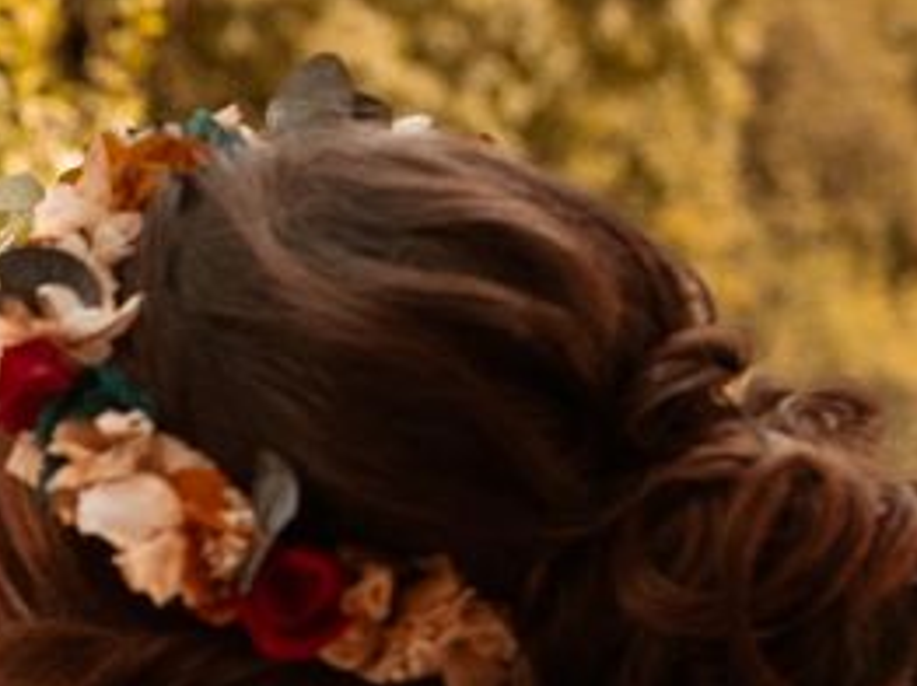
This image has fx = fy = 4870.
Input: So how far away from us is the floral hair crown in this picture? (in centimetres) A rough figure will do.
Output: About 119 cm.
